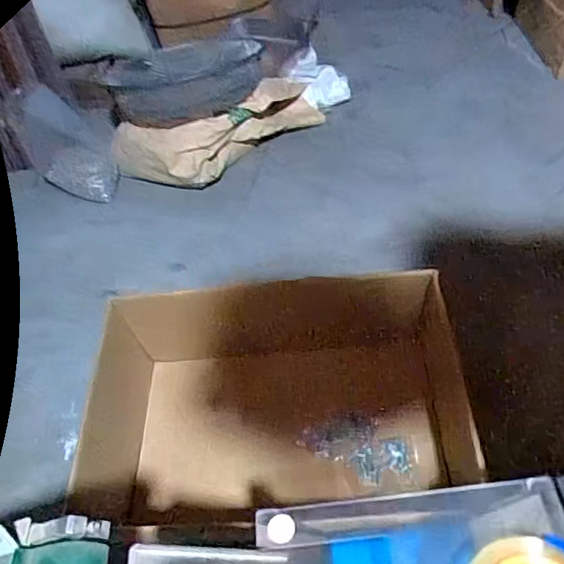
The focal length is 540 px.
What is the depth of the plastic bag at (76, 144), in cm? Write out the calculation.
Edge pixels: (22, 120), (119, 175)
Real size ≈ 26.2 cm
Size in the image = √((119 − 22)² + (175 − 120)²) = 112 px
Depth = focal length × real size ÷ size in the image = 540 × 26.2 ÷ 112 = 126.3 cm
